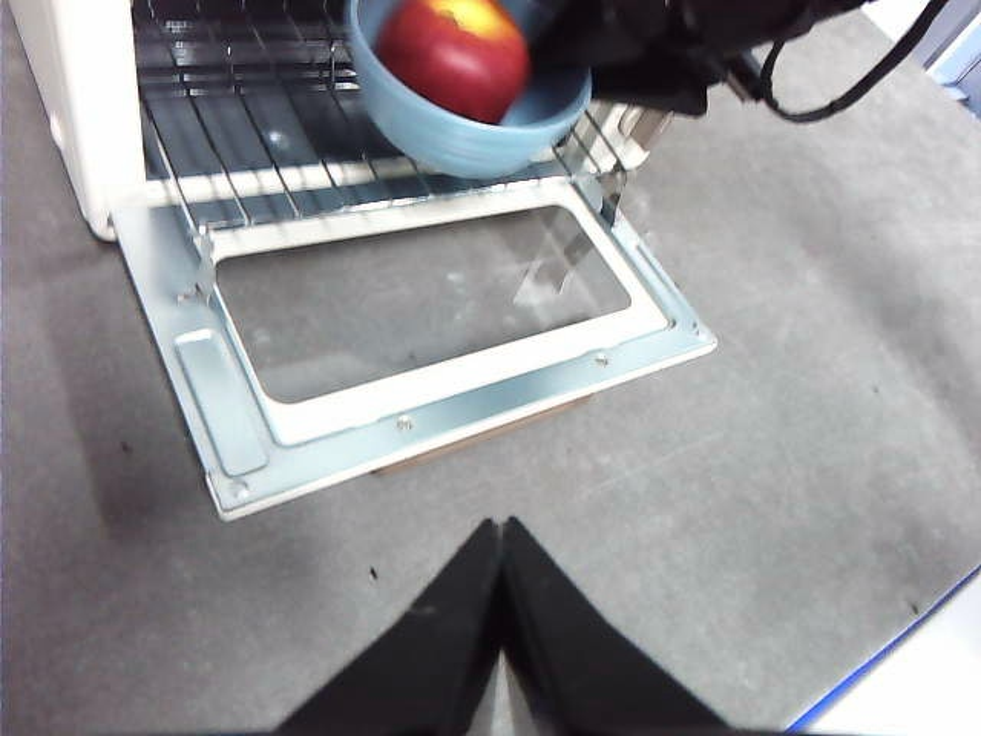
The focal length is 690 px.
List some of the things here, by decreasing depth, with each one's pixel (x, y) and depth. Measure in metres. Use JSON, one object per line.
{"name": "white toaster oven", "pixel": [324, 307], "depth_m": 0.394}
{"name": "red apple", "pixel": [469, 59], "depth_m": 0.322}

